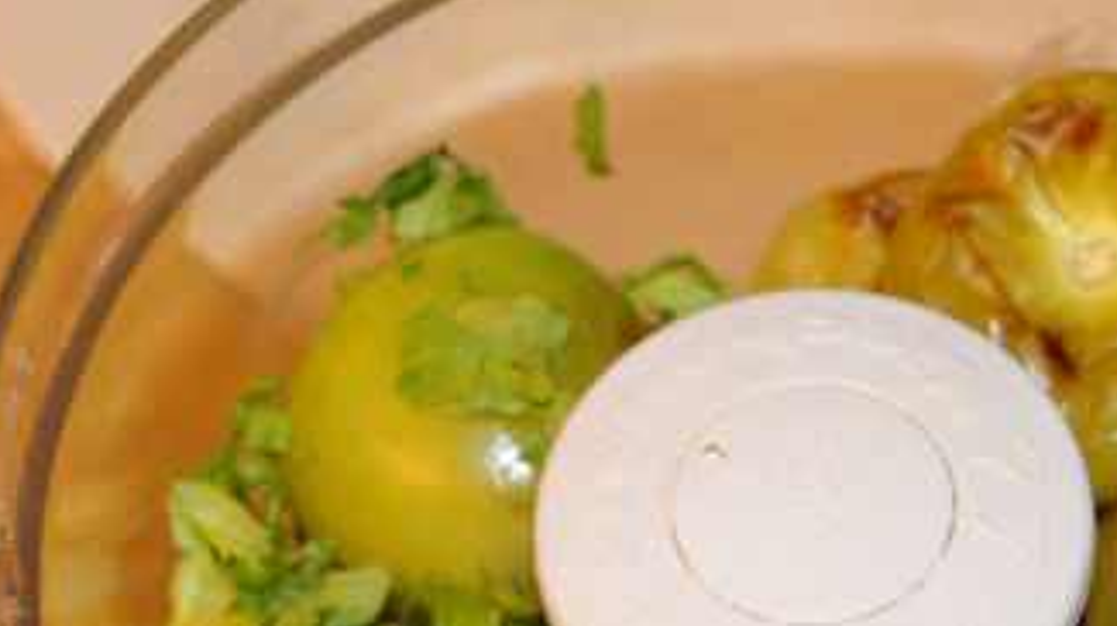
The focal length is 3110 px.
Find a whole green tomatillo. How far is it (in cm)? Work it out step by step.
Location: (448, 407)
Edges: (362, 562), (541, 239)
Apparent size = √((541 - 362)² + (562 - 239)²) = 369 px
Real size ≈ 4.1 cm
Depth = focal length × real size / apparent size = 3110 × 4.1 / 369 = 34.6 cm
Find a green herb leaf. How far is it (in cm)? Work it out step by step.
Location: (424, 204)
Edges: (324, 228), (496, 187)
Apparent size = √((496 - 324)² + (228 - 187)²) = 177 px
Real size ≈ 2.1 cm
Depth = focal length × real size / apparent size = 3110 × 2.1 / 177 = 36.9 cm
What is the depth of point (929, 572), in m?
0.309
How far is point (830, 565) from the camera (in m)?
0.309
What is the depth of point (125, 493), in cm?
36.9
